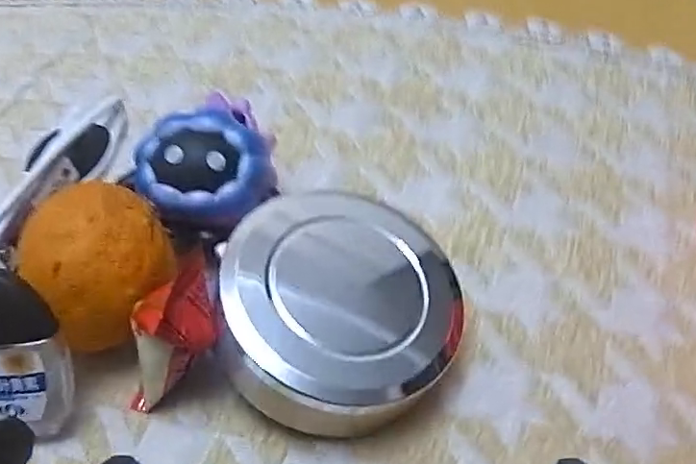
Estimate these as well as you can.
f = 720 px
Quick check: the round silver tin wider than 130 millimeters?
No
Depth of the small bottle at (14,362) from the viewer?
It's about 192 millimeters away.
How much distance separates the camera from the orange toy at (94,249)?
199 millimeters from the camera.
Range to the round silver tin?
The camera is 204 millimeters from the round silver tin.
